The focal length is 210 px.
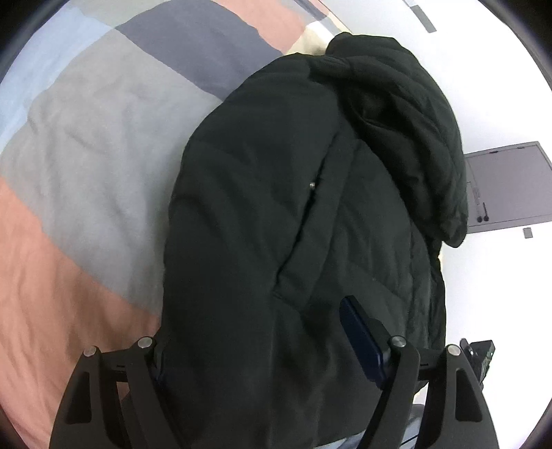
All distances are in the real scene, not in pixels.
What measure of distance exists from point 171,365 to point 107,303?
0.060m

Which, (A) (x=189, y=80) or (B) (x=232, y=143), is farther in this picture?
(A) (x=189, y=80)

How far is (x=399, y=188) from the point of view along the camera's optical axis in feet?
0.860

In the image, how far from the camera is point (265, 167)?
0.110m

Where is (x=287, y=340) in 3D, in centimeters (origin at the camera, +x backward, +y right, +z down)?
(-10.8, 0.8, 5.4)

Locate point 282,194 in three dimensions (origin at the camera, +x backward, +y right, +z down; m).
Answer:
(-0.117, 0.005, -0.026)

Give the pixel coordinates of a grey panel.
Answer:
(507, 186)

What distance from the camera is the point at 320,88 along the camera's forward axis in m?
0.143

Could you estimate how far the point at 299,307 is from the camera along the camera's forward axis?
119mm

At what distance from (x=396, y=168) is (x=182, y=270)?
0.272 metres

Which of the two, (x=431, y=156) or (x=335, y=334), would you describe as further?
(x=431, y=156)

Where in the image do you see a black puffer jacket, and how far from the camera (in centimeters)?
[276,207], 11.5 centimeters

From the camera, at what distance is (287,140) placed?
0.115 m

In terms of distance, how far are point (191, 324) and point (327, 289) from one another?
87 mm

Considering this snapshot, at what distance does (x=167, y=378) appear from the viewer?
65mm

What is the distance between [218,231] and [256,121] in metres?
0.064

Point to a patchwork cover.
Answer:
[86, 172]

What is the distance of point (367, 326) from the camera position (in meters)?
0.082

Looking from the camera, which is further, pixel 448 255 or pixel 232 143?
pixel 448 255

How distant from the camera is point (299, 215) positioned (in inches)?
5.03
